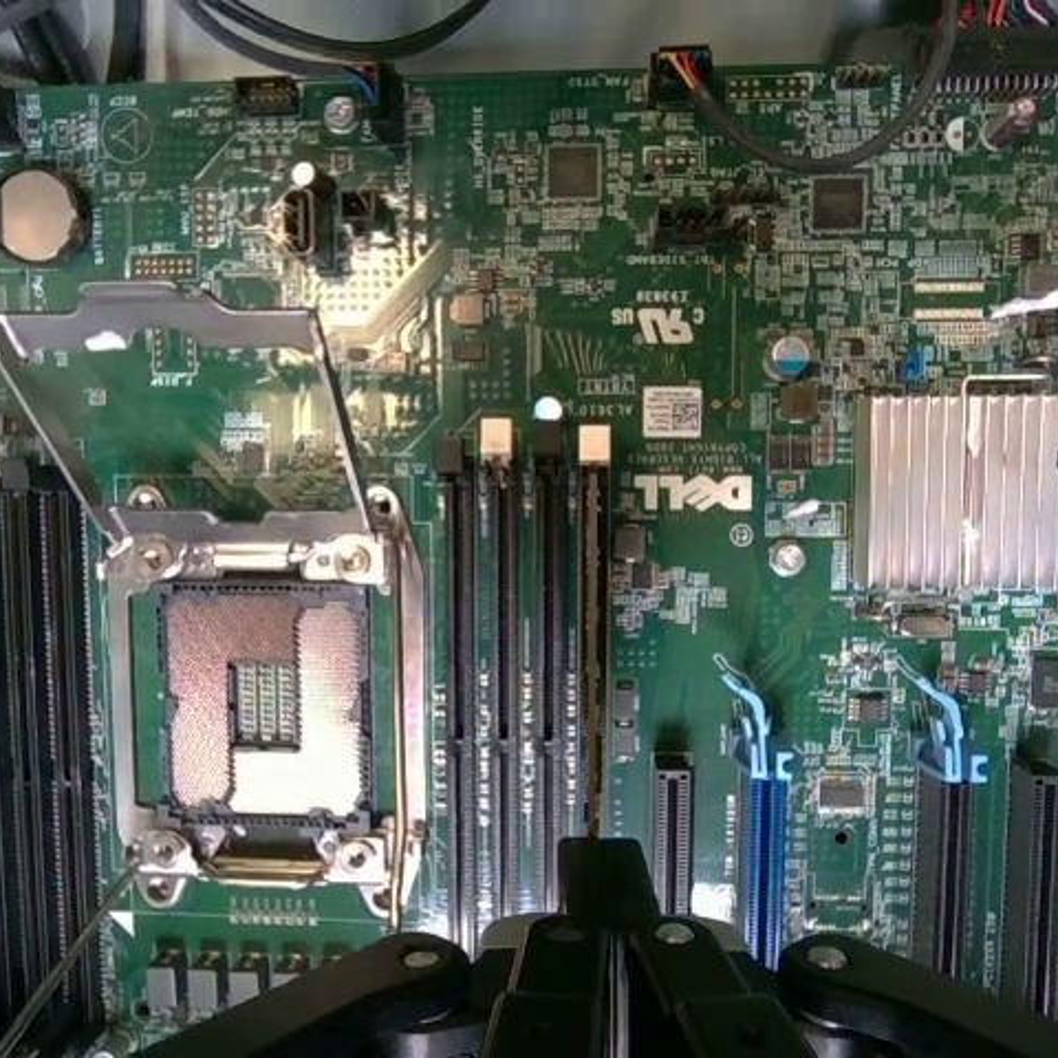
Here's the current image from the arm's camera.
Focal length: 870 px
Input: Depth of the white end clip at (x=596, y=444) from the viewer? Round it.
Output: Somewhere near 18 centimetres.
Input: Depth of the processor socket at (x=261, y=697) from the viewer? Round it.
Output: Somewhere near 21 centimetres.
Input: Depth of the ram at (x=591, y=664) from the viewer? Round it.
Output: Somewhere near 20 centimetres.
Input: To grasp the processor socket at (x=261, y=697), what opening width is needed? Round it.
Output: Just about 5 centimetres.
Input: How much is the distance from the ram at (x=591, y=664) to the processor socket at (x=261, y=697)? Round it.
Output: About 8 centimetres, straight-line.
